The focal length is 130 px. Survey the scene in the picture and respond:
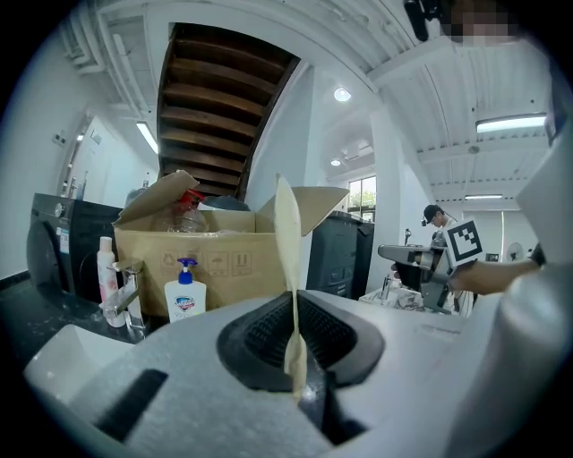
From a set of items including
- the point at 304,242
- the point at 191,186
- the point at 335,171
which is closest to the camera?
the point at 191,186

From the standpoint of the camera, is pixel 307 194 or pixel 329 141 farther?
pixel 329 141

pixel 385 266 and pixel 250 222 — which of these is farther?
pixel 385 266

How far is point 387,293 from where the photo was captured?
70.1cm

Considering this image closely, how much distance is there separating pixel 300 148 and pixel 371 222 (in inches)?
42.63

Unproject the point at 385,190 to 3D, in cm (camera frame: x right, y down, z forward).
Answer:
(87.7, -34.2, 106.6)

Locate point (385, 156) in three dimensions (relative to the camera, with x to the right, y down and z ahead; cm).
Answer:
(92.5, -68.2, 106.0)

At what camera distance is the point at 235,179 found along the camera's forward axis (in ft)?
6.382

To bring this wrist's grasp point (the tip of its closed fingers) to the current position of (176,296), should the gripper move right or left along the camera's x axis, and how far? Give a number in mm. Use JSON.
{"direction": "left", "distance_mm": 238}

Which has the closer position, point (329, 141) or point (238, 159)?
point (238, 159)

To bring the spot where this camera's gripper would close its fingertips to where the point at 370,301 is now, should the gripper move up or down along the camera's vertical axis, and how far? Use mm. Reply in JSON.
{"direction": "down", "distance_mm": 358}

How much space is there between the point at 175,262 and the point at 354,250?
1227mm

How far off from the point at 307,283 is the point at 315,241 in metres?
0.309

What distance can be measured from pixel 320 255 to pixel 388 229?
0.666 m

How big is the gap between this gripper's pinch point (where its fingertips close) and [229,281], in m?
0.288

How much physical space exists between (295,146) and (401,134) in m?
1.717

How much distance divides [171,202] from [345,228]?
1125mm

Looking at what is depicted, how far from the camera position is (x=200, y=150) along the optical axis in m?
1.477

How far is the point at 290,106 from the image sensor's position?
106.8 centimetres

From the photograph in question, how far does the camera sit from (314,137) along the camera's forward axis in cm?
75.0

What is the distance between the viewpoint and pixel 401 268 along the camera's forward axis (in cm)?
22.2

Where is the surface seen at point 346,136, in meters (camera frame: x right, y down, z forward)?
(2.263, -3.609, 4.526)

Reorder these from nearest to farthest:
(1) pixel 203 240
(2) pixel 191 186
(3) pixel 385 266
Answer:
(1) pixel 203 240 < (2) pixel 191 186 < (3) pixel 385 266

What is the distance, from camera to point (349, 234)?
1.065 meters

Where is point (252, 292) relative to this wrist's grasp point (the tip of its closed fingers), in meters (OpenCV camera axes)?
(-0.115, 0.136, 0.254)

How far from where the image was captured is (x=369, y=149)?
15.906 ft

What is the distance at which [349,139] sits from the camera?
463.9cm
